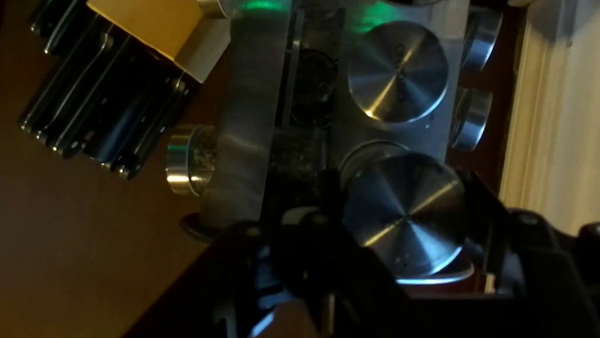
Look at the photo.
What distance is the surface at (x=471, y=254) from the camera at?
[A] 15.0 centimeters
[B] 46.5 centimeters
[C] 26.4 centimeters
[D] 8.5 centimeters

A

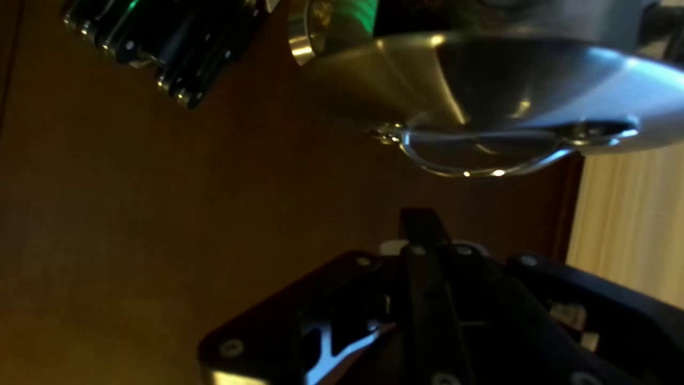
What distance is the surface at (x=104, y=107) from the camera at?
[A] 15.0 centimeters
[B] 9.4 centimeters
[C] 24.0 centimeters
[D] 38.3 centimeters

D

